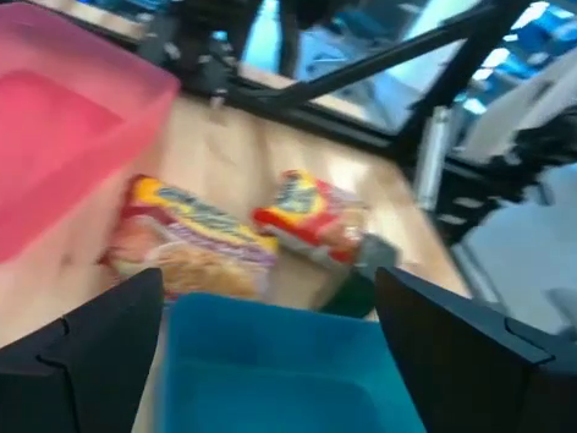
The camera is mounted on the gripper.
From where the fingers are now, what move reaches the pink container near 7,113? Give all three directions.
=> 0.233 m to the left, 0.020 m up, 0.289 m forward
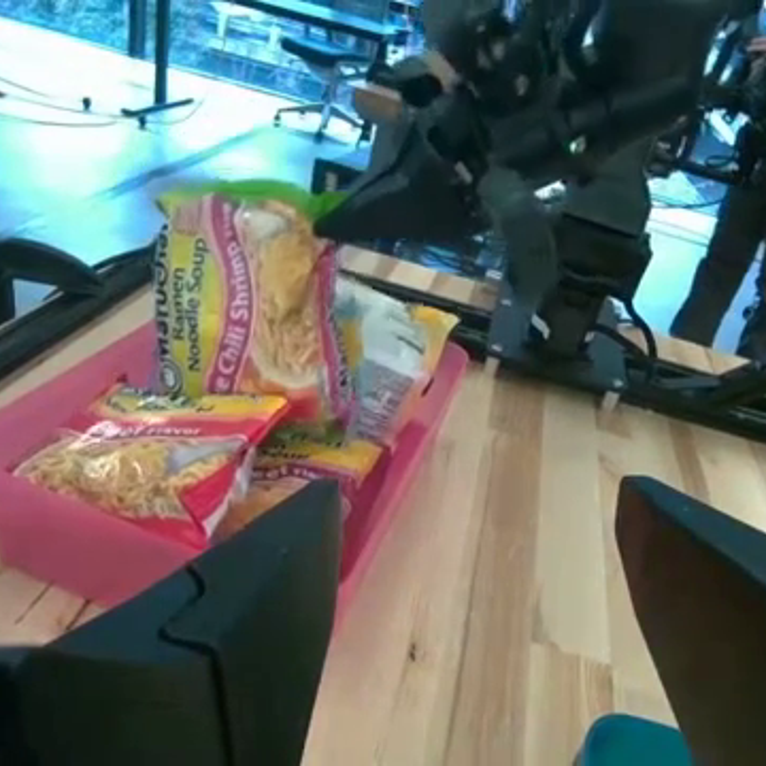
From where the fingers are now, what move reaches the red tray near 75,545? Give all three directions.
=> 0.164 m to the left, 0.111 m down, 0.160 m forward
